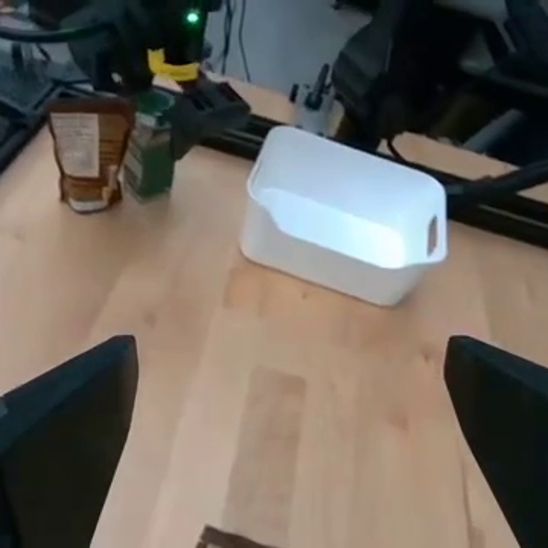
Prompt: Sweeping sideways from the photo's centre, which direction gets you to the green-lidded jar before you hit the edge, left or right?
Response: Left.

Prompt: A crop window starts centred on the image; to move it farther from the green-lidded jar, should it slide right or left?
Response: Right.

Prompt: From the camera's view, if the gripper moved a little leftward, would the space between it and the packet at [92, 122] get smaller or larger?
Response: Smaller.

